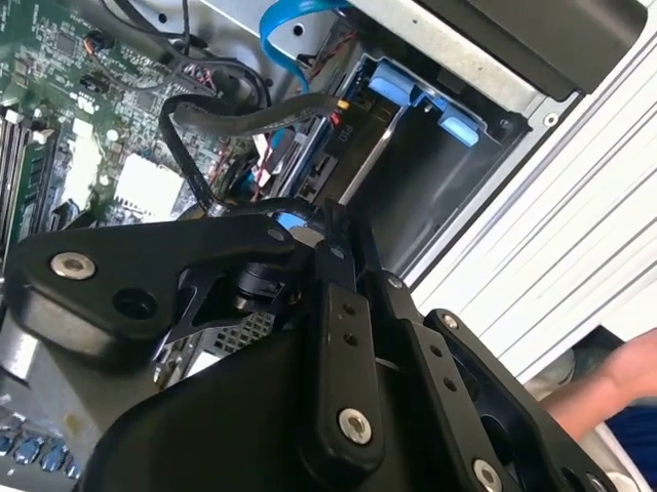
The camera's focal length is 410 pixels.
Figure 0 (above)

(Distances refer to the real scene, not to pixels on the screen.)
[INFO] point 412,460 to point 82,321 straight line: 2.4 in.
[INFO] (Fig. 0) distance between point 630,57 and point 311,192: 10.4 in.
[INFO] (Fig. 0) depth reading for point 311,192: 7.4 in.
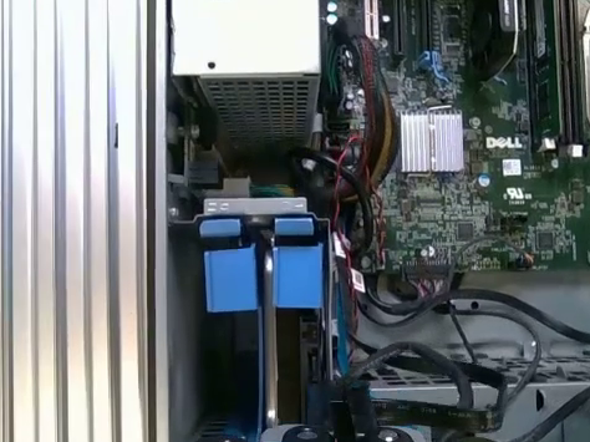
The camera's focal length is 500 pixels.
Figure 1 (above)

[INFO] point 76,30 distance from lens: 15.1 in.
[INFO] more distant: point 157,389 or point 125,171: Point 125,171.
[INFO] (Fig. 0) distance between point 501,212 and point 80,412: 13.7 in.
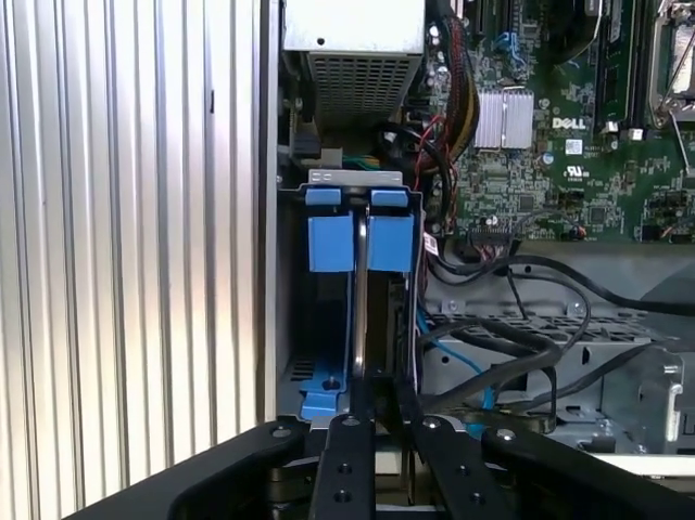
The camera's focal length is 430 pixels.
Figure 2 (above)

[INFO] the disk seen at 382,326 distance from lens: 8.5 in.
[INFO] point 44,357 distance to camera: 14.0 in.
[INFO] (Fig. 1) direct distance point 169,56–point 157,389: 5.4 in.
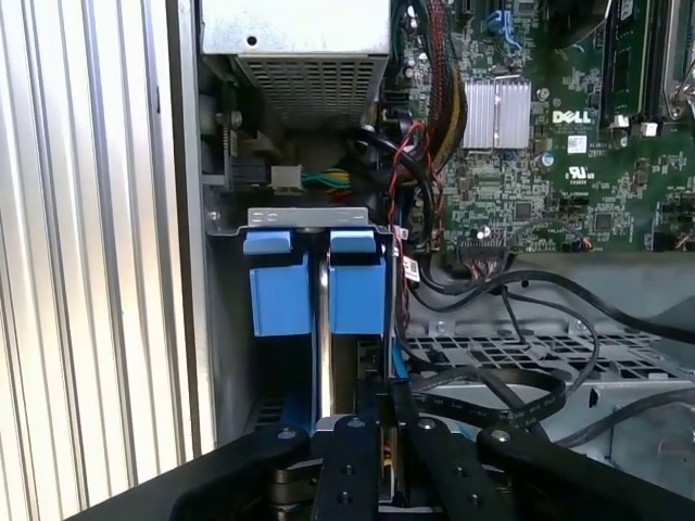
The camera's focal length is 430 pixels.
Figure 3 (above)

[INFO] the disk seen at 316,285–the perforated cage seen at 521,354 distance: 6.7 in.
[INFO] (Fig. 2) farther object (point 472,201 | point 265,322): Point 472,201.
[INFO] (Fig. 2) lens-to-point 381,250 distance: 8.1 in.
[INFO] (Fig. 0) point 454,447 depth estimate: 2.7 in.
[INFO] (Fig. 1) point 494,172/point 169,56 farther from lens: Point 494,172.
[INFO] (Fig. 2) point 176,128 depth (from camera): 13.7 in.
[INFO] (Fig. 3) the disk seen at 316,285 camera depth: 6.8 in.
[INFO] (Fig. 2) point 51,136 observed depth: 13.5 in.
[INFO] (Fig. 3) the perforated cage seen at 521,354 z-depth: 10.8 in.
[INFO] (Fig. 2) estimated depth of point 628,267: 14.2 in.
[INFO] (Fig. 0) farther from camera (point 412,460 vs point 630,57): Point 630,57.
